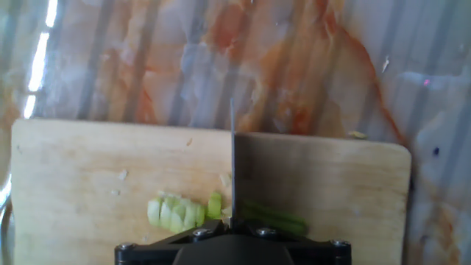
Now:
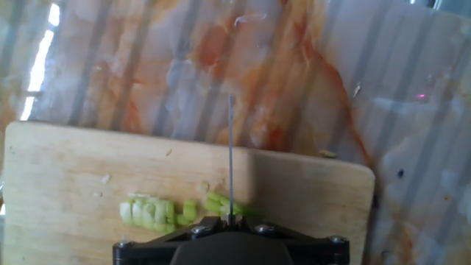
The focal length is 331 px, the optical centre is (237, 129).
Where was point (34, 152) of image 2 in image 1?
[42, 150]
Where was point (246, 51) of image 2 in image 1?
[264, 30]
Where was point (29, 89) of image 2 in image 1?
[31, 83]
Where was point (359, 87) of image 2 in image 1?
[388, 61]
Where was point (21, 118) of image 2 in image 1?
[25, 115]
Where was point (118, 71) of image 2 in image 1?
[128, 58]
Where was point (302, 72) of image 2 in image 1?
[325, 49]
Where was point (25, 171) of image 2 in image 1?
[33, 172]
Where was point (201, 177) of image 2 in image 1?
[224, 167]
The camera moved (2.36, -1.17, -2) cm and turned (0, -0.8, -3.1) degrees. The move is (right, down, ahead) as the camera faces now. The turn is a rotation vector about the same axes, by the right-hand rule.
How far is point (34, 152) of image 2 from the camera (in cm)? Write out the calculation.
Match in image 1: (42, 150)
Lens distortion: small
With the camera's turn undone = (42, 150) rotated by (0, 0.8, 3.1) degrees = (47, 139)
Shift in x = 47 - 34 = 13 px
Pixels from centre = 47 - 237 = -190 px
Depth = (focal length * move right - pixels from centre * move ahead) / shift = (331 * 2.36 - (-190) * (-2)) / 13 = (781.16 - 380) / 13 = 401.16 / 13 = 30.9 cm
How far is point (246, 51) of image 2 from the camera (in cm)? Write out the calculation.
Match in image 1: (264, 30)
Lens distortion: small
With the camera's turn undone = (264, 30) rotated by (0, 0.8, 3.1) degrees = (274, 32)
Shift in x = 274 - 246 = 28 px
Pixels from centre = 274 - 237 = 37 px
Depth = (focal length * move right - pixels from centre * move ahead) / shift = (331 * 2.36 - 37 * (-2)) / 28 = (781.16 - (-74)) / 28 = 855.16 / 28 = 30.5 cm
